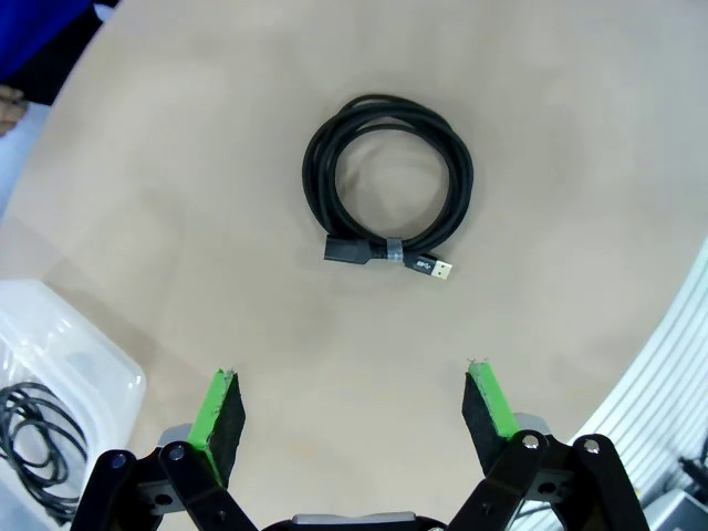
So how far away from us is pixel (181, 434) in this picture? Looks like 10.2 centimeters.
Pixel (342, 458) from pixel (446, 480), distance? Around 10.0 centimeters.
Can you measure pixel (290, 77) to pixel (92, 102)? Around 19.3 centimeters, point to point.
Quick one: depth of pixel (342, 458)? 33.1 centimeters.
